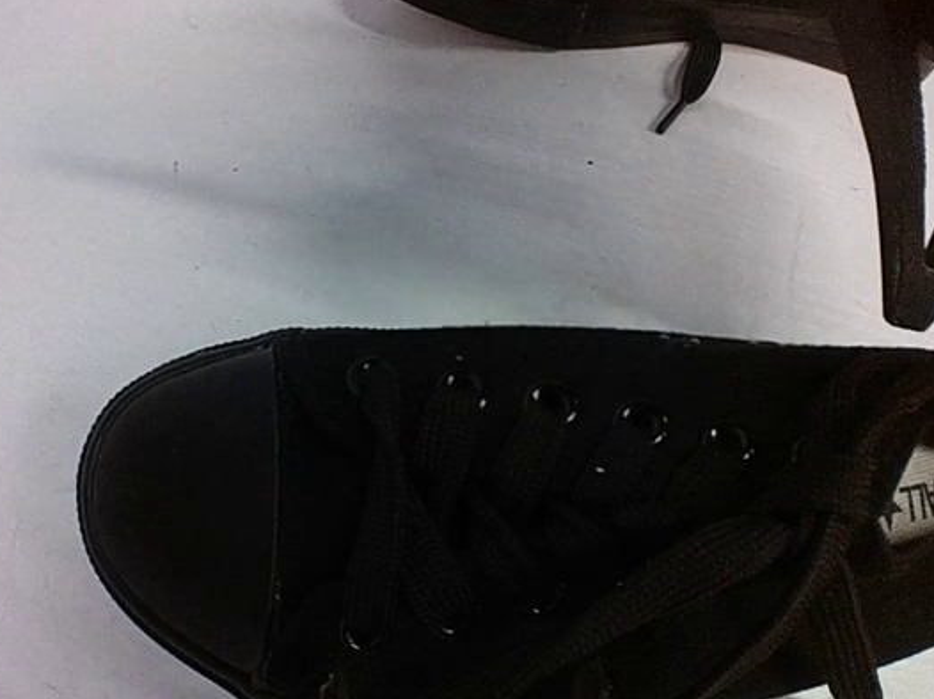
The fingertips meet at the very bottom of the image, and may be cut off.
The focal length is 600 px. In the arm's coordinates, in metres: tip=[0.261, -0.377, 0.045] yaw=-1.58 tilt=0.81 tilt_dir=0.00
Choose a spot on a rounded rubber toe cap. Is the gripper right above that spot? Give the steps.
Rounded rubber toe cap: at (178, 462)
Going straight down, the gripper lands at: (471, 680)
Error right in the image ≈ -0.057 m
Error up in the image ≈ 0.037 m
Image right, in the arm's axes = (cos(yaw), sin(yaw)) = (cos(-1.58), sin(-1.58)) = (-0.009, -1.000)
Image up, in the arm's axes = (-sin(yaw), cos(yaw)) = (1.000, -0.009)
Move = error right * image right + error up * image up = -0.057 * (-0.009, -1.000) + 0.037 * (1.000, -0.009) = (0.038, 0.057) m
Goal = tip + move = (0.261, -0.377) + (0.038, 0.057) = (0.299, -0.320) m
Length of the move = sqrt(0.038^2 + 0.057^2) = 0.069 m
Lined up (within 0.02 m)? 0.069 >= 0.02, so no
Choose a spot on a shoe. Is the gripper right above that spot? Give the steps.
Shoe: at (462, 545)
Going straight down, the gripper lands at: (471, 680)
Error right in the image ≈ -0.001 m
Error up in the image ≈ 0.024 m
Image right, in the arm's axes = (cos(yaw), sin(yaw)) = (cos(-1.58), sin(-1.58)) = (-0.009, -1.000)
Image up, in the arm's axes = (-sin(yaw), cos(yaw)) = (1.000, -0.009)
Move = error right * image right + error up * image up = -0.001 * (-0.009, -1.000) + 0.024 * (1.000, -0.009) = (0.024, 0.001) m
Goal = tip + move = (0.261, -0.377) + (0.024, 0.001) = (0.285, -0.376) m
Length of the move = sqrt(0.024^2 + 0.001^2) = 0.024 m
Lined up (within 0.02 m)? 0.024 >= 0.02, so no
